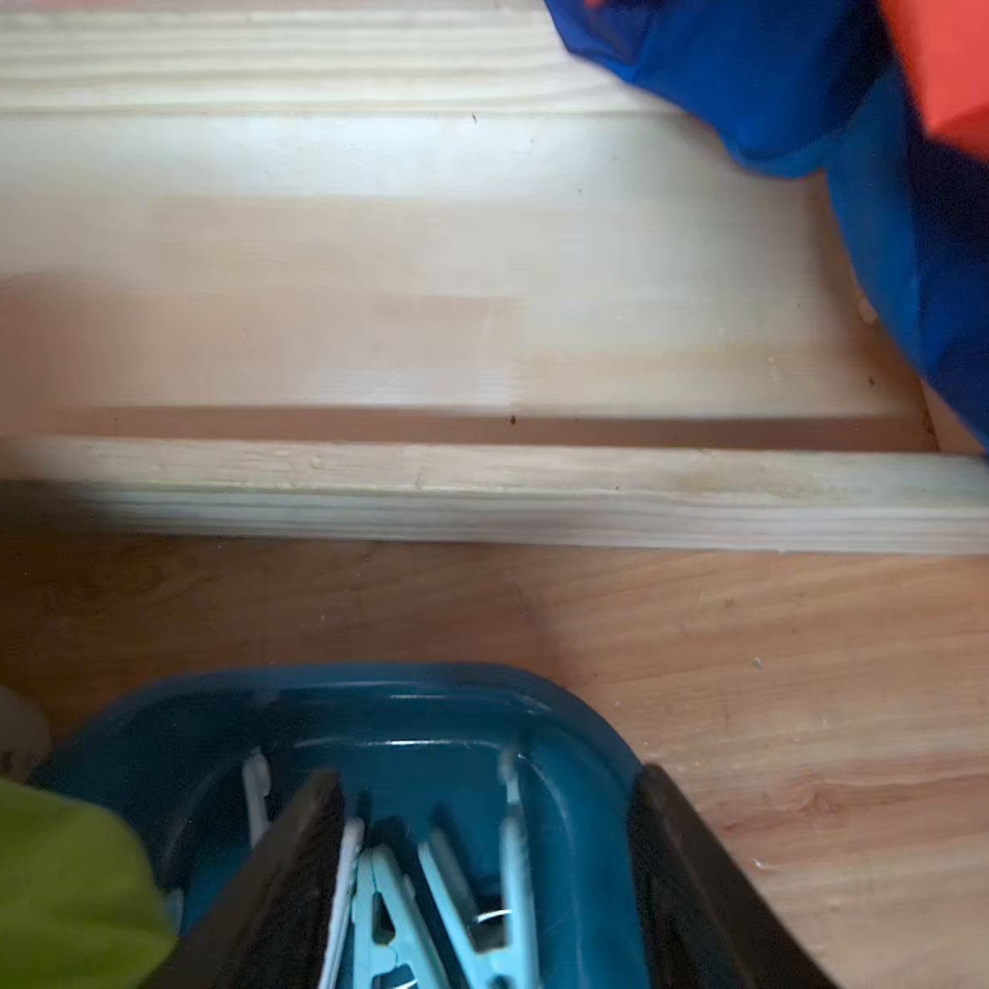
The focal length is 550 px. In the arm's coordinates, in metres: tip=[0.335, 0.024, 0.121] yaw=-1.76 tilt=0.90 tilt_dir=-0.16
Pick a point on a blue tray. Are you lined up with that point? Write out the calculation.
Blue tray: at (414, 729)
Going straight down, the gripper lands at: (503, 780)
Gap right in the picture ≈ -0.029 m
Gap up in the picture ≈ 0.014 m
Picture right, in the arm's axes = (cos(yaw), sin(yaw)) = (cos(-1.76), sin(-1.76)) = (-0.188, -0.982)
Picture up, in the arm's axes = (-sin(yaw), cos(yaw)) = (0.982, -0.188)
Move = gap right × picture right + gap up × picture up = -0.029 × (-0.188, -0.982) + 0.014 × (0.982, -0.188) = (0.019, 0.026) m
Goal = tip + move = (0.335, 0.024) + (0.019, 0.026) = (0.354, 0.050) m
Distance to move = √(0.019² + 0.026²) = 0.032 m
Lined up (within 0.02 m)? 0.032 ≥ 0.02, so no
